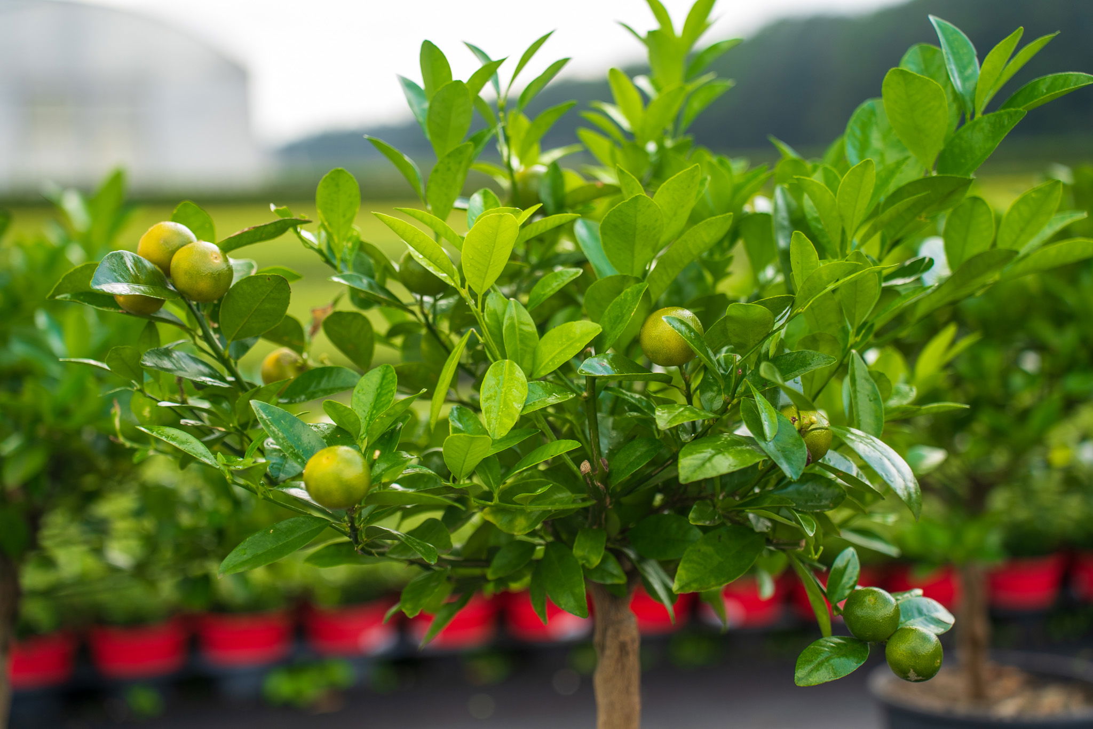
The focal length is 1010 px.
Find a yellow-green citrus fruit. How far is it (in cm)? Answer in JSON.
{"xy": [337, 477], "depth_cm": 49.0}
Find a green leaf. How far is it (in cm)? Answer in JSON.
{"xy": [272, 543], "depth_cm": 53.6}
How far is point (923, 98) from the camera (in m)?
0.579
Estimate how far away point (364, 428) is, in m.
0.520
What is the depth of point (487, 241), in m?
0.506
